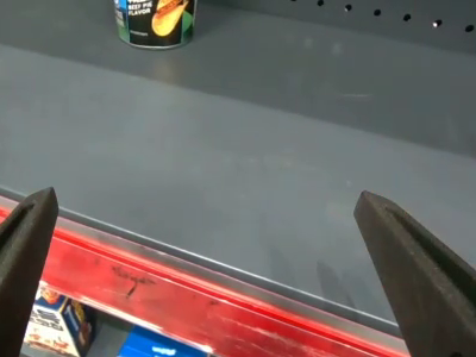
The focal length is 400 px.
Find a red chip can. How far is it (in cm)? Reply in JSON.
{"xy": [155, 22], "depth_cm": 29.8}
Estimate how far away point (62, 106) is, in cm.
25.6
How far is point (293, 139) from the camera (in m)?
0.242
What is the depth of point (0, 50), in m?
0.295
